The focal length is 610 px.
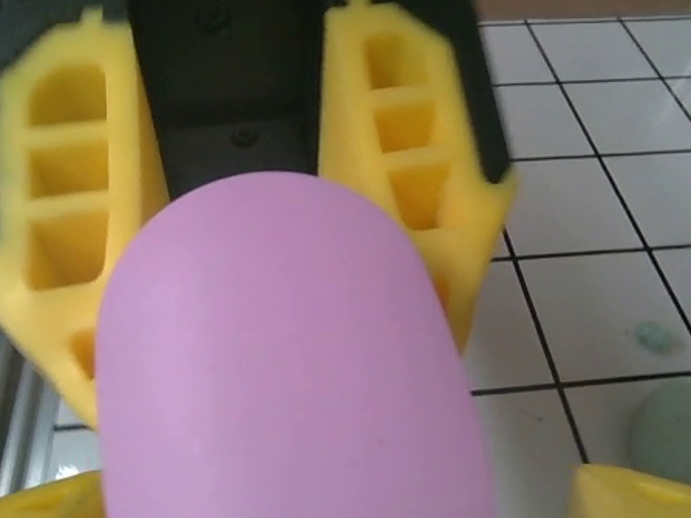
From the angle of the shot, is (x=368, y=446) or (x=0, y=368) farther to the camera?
(x=0, y=368)

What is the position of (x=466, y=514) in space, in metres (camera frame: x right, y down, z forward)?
(0.012, 0.025, 0.060)

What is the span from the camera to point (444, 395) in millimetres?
65

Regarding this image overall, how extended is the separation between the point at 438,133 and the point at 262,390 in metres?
0.05

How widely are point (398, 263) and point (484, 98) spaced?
0.04 metres

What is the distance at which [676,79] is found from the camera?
1.888 feet

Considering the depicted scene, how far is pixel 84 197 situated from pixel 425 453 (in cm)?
5.8

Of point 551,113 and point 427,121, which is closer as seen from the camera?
point 427,121

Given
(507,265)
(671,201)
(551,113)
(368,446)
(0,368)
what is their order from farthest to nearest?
(551,113)
(671,201)
(507,265)
(0,368)
(368,446)

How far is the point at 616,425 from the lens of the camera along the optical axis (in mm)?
354

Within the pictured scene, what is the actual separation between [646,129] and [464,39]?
497 millimetres

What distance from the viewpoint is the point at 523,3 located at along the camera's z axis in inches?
27.55

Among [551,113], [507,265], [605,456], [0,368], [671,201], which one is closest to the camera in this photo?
[605,456]

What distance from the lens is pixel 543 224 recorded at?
0.45m

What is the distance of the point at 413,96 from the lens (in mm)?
96

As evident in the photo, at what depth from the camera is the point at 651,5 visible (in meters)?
0.73

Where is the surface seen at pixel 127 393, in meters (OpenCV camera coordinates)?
(-0.023, 0.014, 0.062)

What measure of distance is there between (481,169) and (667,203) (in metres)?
0.44

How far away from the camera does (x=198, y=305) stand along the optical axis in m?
0.06

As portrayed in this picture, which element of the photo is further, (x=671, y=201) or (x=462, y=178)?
(x=671, y=201)

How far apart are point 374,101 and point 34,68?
51 mm

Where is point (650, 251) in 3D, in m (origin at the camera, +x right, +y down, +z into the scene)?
(0.219, -0.005, 0.441)

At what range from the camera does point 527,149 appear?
0.51 metres
